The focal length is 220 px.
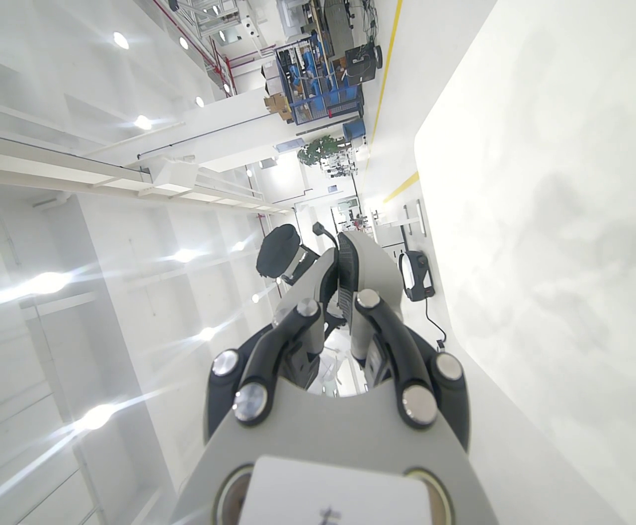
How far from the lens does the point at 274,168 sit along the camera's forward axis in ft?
24.453

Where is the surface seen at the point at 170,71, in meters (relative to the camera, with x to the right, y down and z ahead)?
(-3.659, -3.832, 4.876)

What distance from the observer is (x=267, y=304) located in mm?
7024

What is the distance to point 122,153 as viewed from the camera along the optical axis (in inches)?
167.76

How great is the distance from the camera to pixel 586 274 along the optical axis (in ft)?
0.715

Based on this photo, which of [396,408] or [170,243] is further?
[170,243]

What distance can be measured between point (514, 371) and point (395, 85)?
9.842ft

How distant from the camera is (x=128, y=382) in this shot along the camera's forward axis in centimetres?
345.8

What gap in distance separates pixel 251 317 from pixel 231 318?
726 millimetres

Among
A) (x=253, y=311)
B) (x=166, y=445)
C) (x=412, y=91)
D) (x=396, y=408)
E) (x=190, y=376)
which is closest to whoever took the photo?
(x=396, y=408)

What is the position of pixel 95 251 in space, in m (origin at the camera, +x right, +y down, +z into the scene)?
(-3.769, 0.096, 3.454)

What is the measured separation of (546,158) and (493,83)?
0.405ft

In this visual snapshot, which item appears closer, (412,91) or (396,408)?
(396,408)

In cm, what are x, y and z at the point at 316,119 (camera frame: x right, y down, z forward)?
(-42.6, -258.8, 451.4)

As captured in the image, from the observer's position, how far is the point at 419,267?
292.9 cm

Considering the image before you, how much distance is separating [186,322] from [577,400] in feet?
18.238

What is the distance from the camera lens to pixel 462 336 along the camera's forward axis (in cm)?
56.1

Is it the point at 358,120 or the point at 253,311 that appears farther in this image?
the point at 253,311

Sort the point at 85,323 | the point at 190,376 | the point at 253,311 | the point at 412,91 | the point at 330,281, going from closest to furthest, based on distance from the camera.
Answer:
the point at 330,281 → the point at 412,91 → the point at 85,323 → the point at 190,376 → the point at 253,311

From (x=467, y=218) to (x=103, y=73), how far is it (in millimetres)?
6376

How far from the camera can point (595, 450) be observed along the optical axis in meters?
0.245

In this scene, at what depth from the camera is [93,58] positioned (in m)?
3.787

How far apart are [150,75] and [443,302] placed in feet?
22.172
